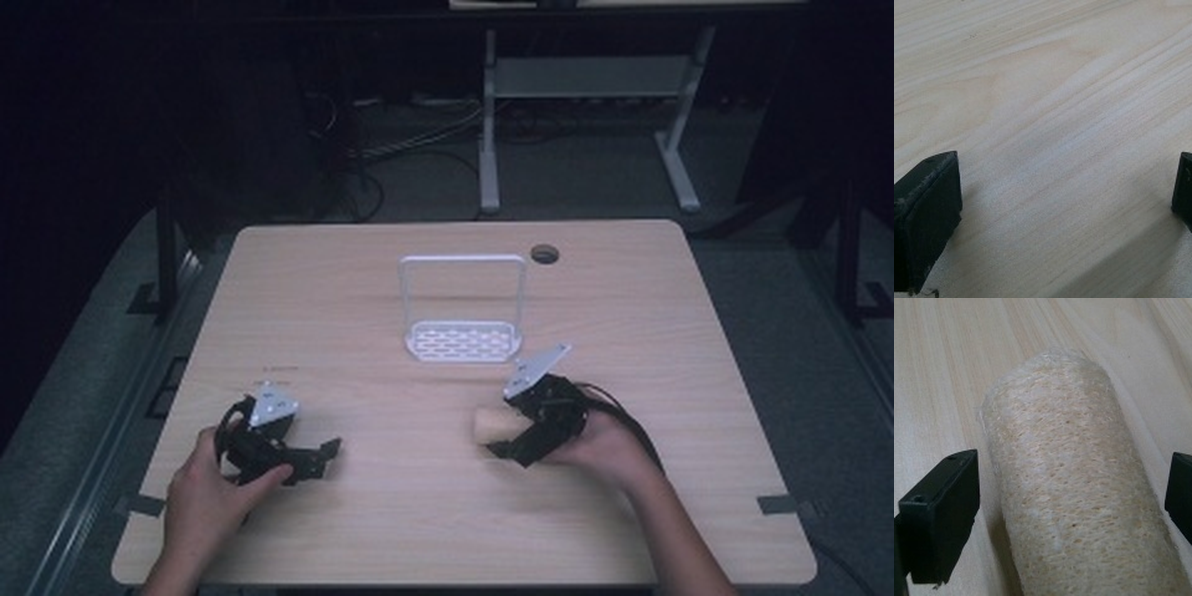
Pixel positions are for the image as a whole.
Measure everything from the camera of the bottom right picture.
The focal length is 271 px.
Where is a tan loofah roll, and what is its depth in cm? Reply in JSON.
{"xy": [1063, 422], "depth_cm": 7.6}
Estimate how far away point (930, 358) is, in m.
0.145
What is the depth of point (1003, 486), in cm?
8.2
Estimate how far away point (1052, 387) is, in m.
0.079
